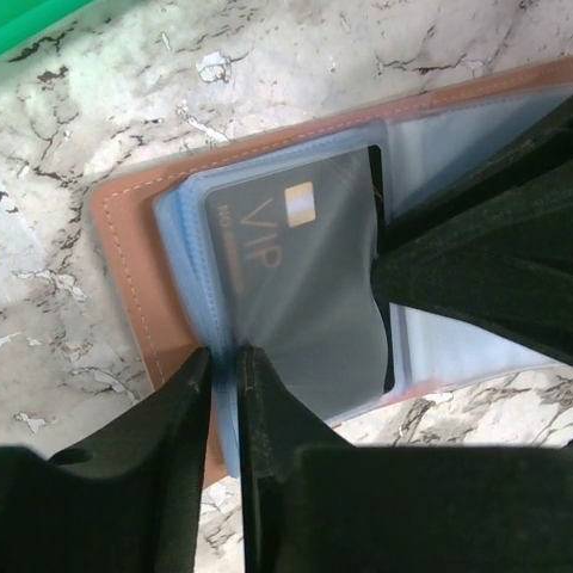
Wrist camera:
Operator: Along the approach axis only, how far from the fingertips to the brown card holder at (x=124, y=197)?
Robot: About 2.2 centimetres.
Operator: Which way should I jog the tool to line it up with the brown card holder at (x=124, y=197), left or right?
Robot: Left.
